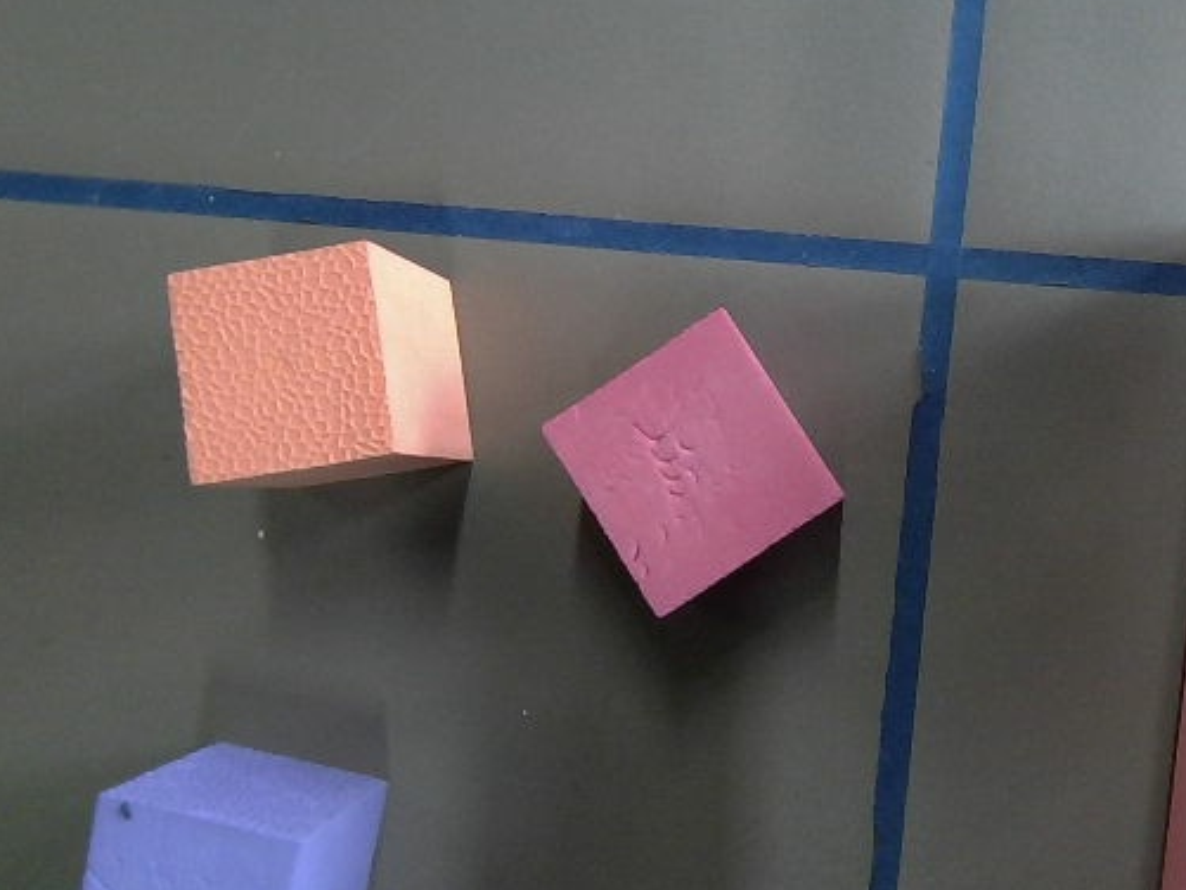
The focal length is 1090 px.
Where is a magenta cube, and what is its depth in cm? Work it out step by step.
Position in the image: (690, 458)
Edge pixels: (630, 368), (752, 557)
Size in pixels = sqrt((752 - 630)^2 + (557 - 368)^2) = 225 px
True size: about 6.1 cm
Distance = focal length * true size / size in pixels = 1090 * 6.1 / 225 = 29.6 cm
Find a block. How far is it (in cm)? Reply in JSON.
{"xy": [228, 872], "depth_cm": 30.0}
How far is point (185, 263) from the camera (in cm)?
36.9
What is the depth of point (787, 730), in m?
0.346
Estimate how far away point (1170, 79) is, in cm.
34.3
